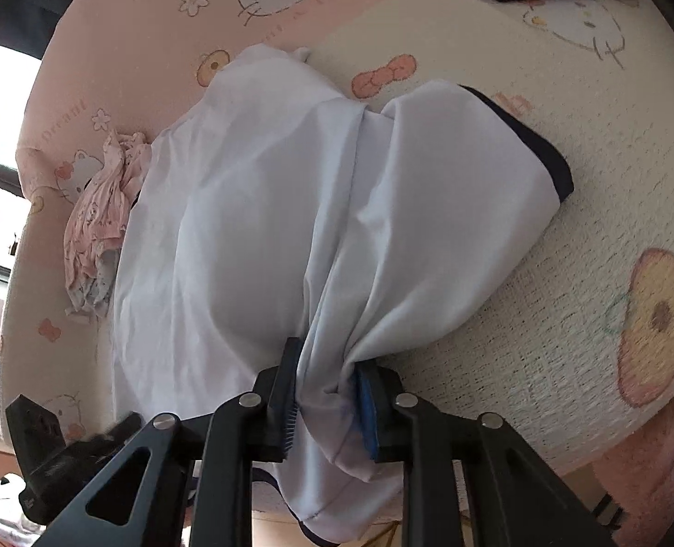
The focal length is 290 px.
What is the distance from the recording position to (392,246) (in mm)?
94

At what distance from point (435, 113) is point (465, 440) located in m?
0.115

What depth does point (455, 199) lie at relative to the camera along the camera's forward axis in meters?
0.095

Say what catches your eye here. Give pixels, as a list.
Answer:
- patterned bedspread (556,259)

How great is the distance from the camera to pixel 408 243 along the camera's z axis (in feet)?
0.311

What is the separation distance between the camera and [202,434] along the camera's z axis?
0.212 feet

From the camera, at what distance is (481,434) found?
6.1 cm

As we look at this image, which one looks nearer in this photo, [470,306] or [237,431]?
[237,431]

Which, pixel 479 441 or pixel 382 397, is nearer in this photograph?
pixel 479 441

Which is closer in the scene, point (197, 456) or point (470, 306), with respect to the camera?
point (197, 456)

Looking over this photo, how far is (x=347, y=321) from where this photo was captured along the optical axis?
9.6cm

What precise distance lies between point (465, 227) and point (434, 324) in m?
0.036

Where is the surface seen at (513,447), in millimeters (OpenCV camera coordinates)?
(48, 45, 54)

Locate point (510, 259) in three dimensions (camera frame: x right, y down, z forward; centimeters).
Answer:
(6.3, -0.5, 8.9)

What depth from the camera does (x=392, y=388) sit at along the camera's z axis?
0.085 meters

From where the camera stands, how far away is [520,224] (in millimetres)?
86
